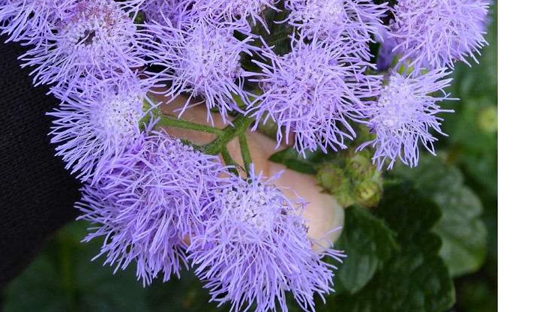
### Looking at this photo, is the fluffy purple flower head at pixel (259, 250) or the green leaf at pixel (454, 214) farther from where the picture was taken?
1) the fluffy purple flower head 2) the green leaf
2) the green leaf

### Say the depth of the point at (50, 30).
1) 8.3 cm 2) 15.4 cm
2) 15.4 cm

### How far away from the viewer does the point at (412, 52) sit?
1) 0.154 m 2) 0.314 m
1) 0.154 m

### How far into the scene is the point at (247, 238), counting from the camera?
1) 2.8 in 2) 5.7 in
2) 5.7 in

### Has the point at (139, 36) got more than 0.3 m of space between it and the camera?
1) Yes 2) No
2) No

